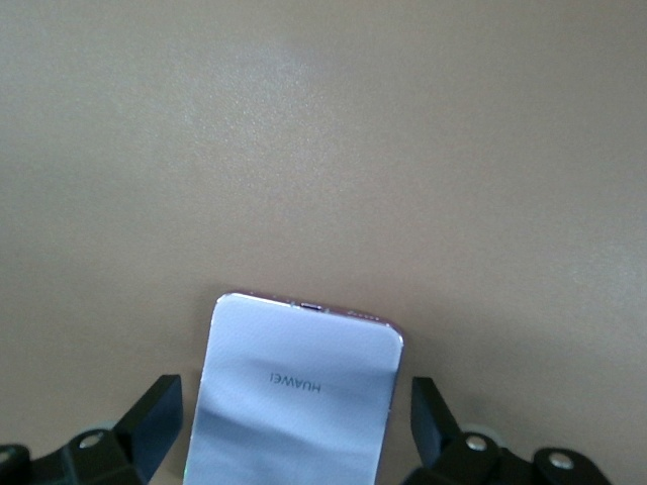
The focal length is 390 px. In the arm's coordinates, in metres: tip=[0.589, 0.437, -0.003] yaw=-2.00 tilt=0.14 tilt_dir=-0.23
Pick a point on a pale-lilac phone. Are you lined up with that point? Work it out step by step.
Pale-lilac phone: pixel (292, 403)
Where the gripper would land: (300, 386)
Offset right in the image ≈ -0.002 m
Offset up in the image ≈ -0.002 m
Image right, in the arm's axes = (cos(yaw), sin(yaw)) = (cos(-2.00), sin(-2.00)) = (-0.416, -0.909)
Image up, in the arm's axes = (-sin(yaw), cos(yaw)) = (0.909, -0.416)
Move = offset right × image right + offset up × image up = -0.002 × (-0.416, -0.909) + (-0.002) × (0.909, -0.416) = (-0.001, 0.003) m
Target = tip + move = (0.589, 0.437) + (-0.001, 0.003) = (0.588, 0.440) m
Length of the move = √((-0.001)² + 0.003²) = 0.003 m
Lined up (within 0.02 m)? 0.003 < 0.02, so yes
